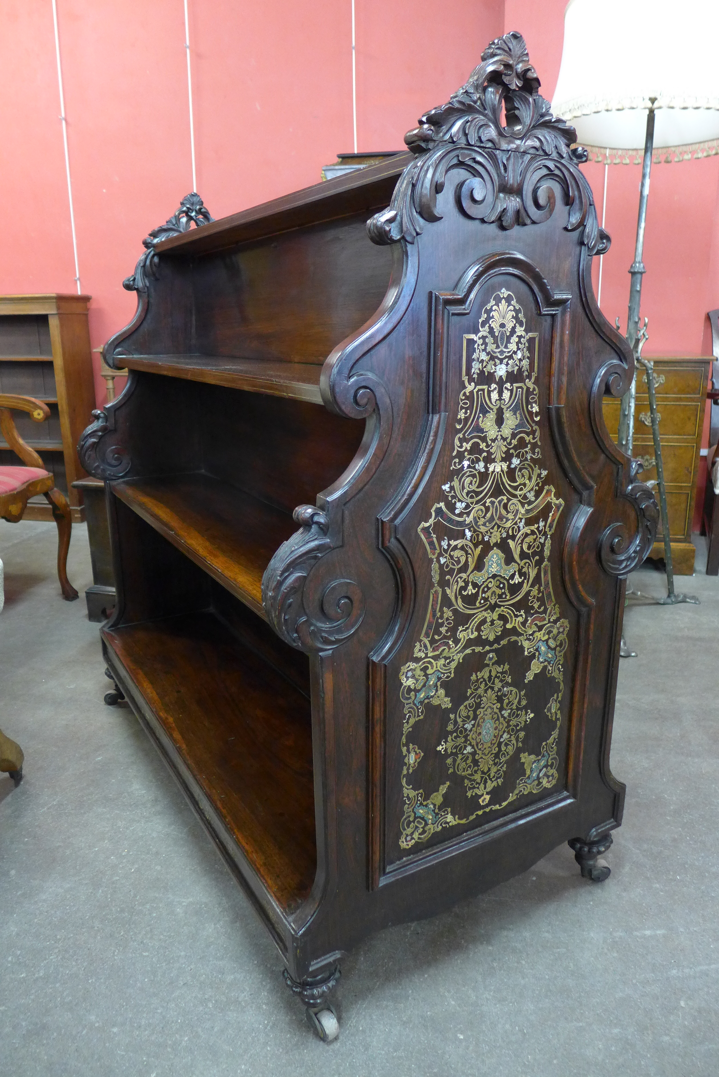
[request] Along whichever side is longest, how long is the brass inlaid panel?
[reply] 0.77 m
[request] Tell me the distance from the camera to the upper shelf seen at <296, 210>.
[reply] 1.69 m
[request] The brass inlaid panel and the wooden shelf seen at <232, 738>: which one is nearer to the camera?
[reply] The brass inlaid panel
